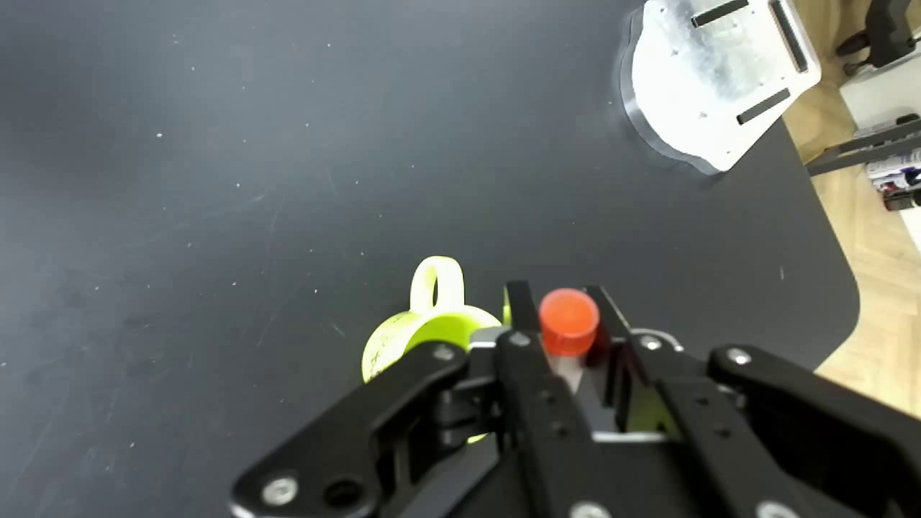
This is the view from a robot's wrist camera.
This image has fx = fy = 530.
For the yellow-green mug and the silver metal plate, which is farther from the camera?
the silver metal plate
